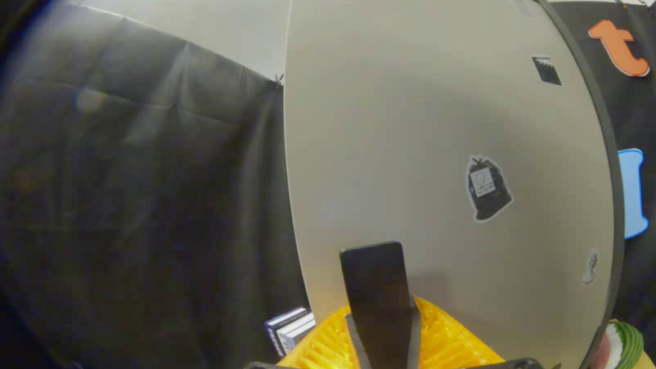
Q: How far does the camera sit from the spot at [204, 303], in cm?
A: 69.5
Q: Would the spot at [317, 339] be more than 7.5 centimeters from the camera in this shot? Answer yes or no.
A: Yes
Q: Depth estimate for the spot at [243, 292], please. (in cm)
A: 81.2
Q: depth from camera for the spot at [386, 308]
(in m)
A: 0.117
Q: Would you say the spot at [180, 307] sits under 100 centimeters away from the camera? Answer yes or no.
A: Yes
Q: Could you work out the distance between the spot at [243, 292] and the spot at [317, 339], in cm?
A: 84.1
